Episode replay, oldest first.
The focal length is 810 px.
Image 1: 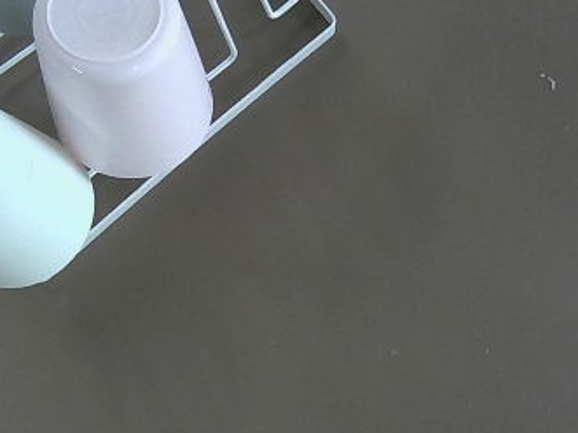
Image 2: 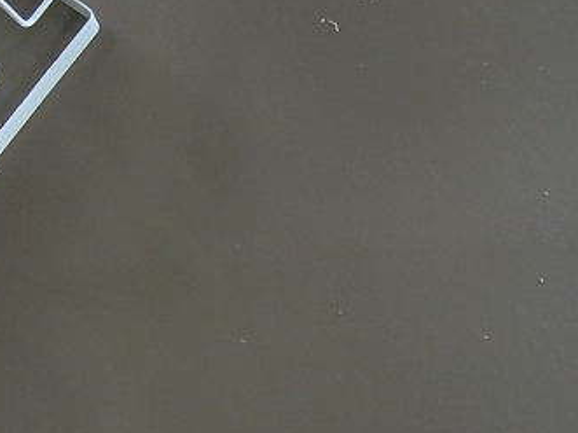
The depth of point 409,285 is forty-one centimetres.
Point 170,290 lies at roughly forty-one centimetres from the camera.
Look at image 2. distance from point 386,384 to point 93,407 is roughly fourteen centimetres
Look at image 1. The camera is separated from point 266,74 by forty-seven centimetres.
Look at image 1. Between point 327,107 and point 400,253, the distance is nine centimetres.
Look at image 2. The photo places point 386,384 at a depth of forty centimetres.
